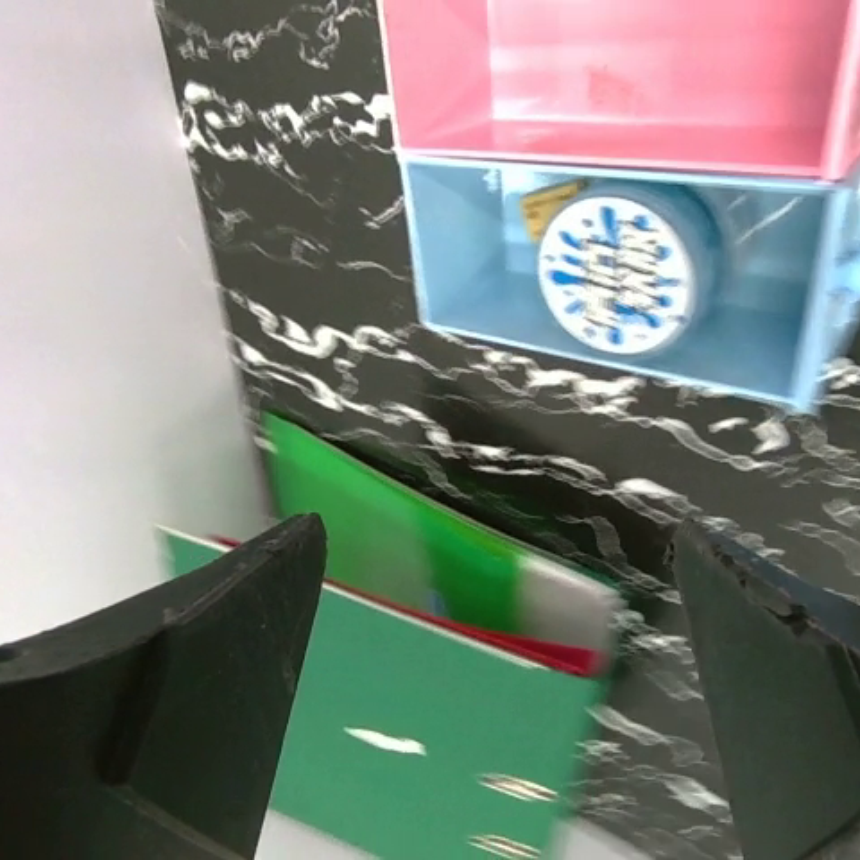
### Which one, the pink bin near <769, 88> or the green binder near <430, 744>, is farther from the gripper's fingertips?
The green binder.

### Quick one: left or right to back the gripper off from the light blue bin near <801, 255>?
Left.

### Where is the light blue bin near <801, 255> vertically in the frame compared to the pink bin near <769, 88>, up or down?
Down.

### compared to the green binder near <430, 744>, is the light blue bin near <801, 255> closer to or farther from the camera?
Closer.

